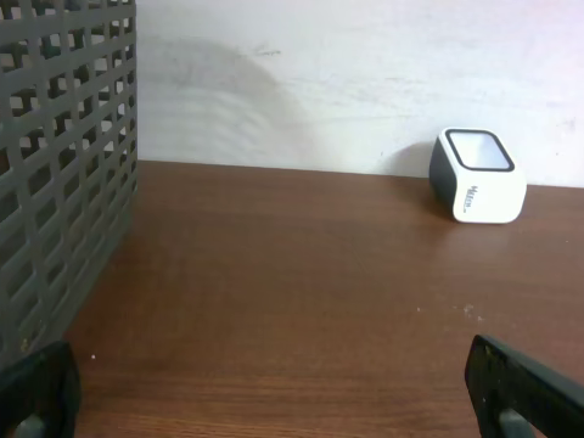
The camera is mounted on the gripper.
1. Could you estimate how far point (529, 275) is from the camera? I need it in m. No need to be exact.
Roughly 0.42 m
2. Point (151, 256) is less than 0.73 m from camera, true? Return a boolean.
True
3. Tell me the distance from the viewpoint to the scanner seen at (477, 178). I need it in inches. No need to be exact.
Roughly 19 in
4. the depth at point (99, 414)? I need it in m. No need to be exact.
Roughly 0.25 m
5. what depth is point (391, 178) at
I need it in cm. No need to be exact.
Roughly 62 cm
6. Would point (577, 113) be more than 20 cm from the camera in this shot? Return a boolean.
True
